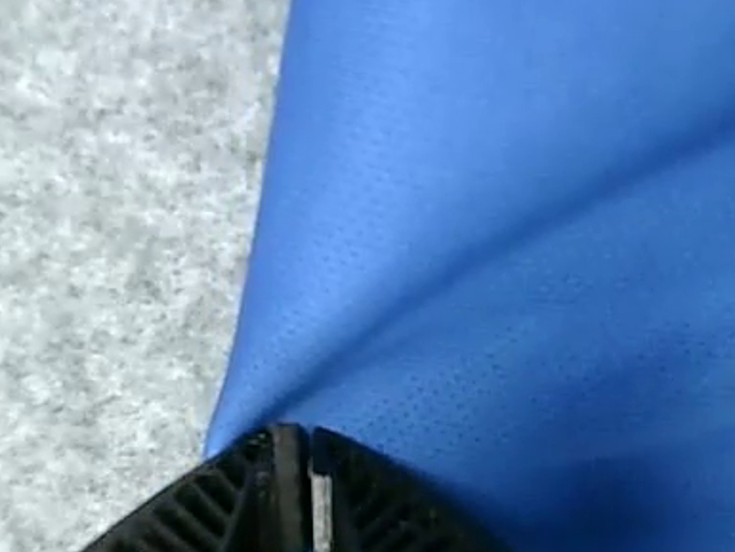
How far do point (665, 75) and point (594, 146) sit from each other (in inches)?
0.47

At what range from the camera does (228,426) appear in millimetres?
114

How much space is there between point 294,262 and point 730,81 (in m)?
0.059

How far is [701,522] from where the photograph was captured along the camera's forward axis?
0.388 ft

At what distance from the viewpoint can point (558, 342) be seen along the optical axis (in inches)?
4.51

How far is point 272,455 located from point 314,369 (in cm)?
1.2

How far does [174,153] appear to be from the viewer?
112mm

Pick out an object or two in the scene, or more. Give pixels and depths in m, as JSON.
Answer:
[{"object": "blue fabric shirt", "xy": [623, 205], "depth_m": 0.113}]

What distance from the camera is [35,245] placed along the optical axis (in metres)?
0.111

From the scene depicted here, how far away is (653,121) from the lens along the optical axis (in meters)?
0.111

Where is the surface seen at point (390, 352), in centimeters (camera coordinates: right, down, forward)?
(0.3, 1.0, 11.4)

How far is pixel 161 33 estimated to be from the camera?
4.36 inches

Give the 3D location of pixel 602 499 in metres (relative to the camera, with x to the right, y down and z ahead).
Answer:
(0.032, 0.030, 0.118)

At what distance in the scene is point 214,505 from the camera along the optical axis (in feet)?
0.338

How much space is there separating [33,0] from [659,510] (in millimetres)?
105
